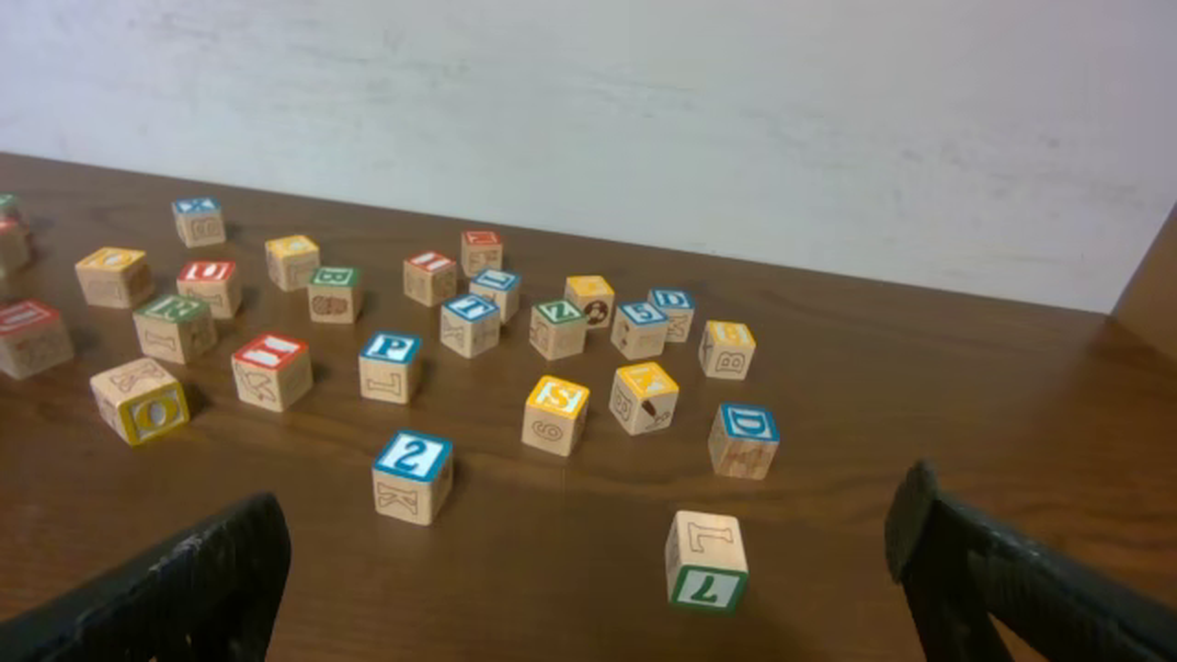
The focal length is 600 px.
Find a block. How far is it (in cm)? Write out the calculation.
Position in the image: (414, 462)
Edges: (402, 518), (423, 434)
Span in the image = sqrt((423 - 402)^2 + (518 - 434)^2) = 87 px
True span ≈ 4.1 cm
Distance from the camera = focal length * true span / span in the image = 600 * 4.1 / 87 = 28.3 cm
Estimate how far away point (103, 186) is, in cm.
57.5
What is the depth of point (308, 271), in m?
0.457
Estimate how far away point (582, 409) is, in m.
0.334
